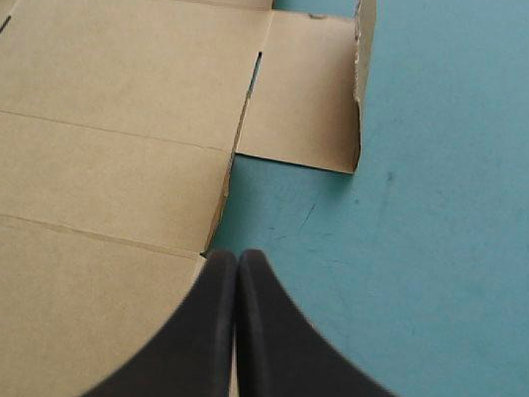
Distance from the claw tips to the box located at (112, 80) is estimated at 38 cm.
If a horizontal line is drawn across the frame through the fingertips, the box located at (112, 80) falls above it.
